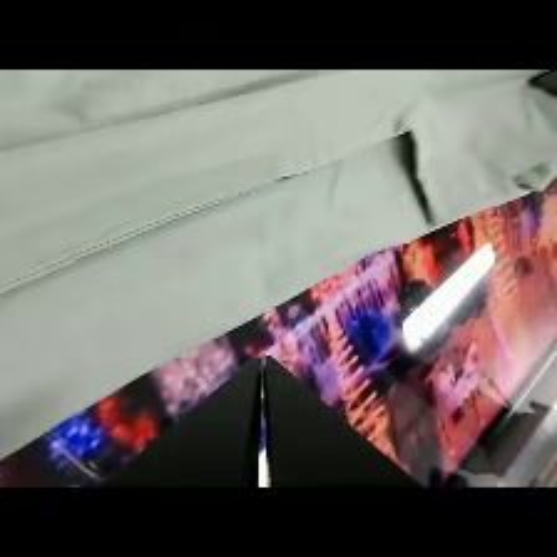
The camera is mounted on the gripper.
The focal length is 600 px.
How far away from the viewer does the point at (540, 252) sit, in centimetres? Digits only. 56.5
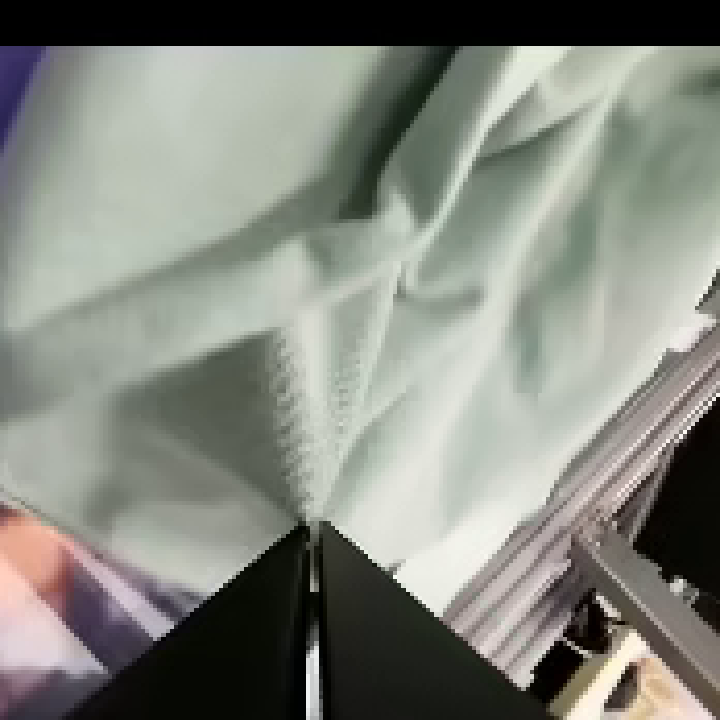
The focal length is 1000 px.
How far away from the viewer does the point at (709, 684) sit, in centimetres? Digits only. 48.7
